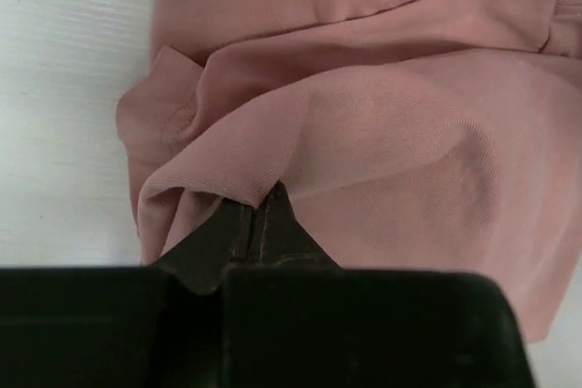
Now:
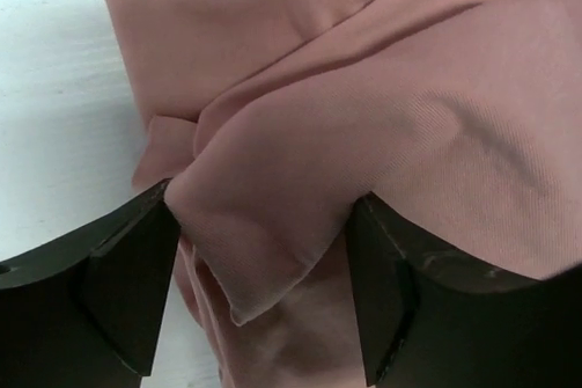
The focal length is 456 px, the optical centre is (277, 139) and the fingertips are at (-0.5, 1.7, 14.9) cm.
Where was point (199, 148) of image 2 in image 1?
[201, 93]
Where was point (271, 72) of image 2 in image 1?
[281, 39]
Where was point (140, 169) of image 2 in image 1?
[134, 91]
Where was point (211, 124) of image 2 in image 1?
[216, 73]
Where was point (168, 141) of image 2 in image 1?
[169, 75]
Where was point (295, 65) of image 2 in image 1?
[303, 41]
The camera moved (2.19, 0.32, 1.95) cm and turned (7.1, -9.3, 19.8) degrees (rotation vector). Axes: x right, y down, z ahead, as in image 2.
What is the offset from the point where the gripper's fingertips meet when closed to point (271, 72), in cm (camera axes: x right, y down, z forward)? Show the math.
In image 1: (281, 39)
Lens distortion: small
With the camera's turn undone = (281, 39) rotated by (-7.1, 9.3, -19.8) degrees = (329, 87)
Disparity in x = 329 - 271 = 58 px
Pixels from centre = 329 - 277 = 52 px
Depth = (focal length × move right - pixels from centre × move ahead) / disparity = (456 × 2.19 - 52 × 1.95) / 58 = (998.64 - 101.4) / 58 = 897.24 / 58 = 15.5 cm
Right of the camera = (x - centre x) × depth / focal length = (271 - 277) × 15.5 / 456 = -0.2 cm
Down from the camera = (y - centre y) × depth / focal length = (72 - 139) × 15.5 / 456 = -2.3 cm
From the fingertips = (right, down, depth) - fingertips = (-0.2, -2.3, 15.5) - (-0.5, 1.7, 14.9) = (0.3, -4.0, 0.6) cm
If I closed now, would that point be between the fingertips? no
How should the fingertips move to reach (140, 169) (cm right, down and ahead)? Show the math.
In image 1: (134, 91)
Lens distortion: small
With the camera's turn undone = (134, 91) rotated by (-7.1, 9.3, -19.8) degrees = (213, 184)
Disparity in x = 213 - 140 = 73 px
Pixels from centre = 213 - 277 = -64 px
Depth = (focal length × move right - pixels from centre × move ahead) / disparity = (456 × 2.19 - (-64) × 1.95) / 73 = (998.64 - (-124.8)) / 73 = 1123.44 / 73 = 15.4 cm
Right of the camera = (x - centre x) × depth / focal length = (140 - 277) × 15.4 / 456 = -4.6 cm
Down from the camera = (y - centre y) × depth / focal length = (169 - 139) × 15.4 / 456 = 1.0 cm
From the fingertips = (right, down, depth) - fingertips = (-4.6, 1.0, 15.4) - (-0.5, 1.7, 14.9) = (-4.1, -0.7, 0.5) cm
If I closed now, would that point be between the fingertips? maybe
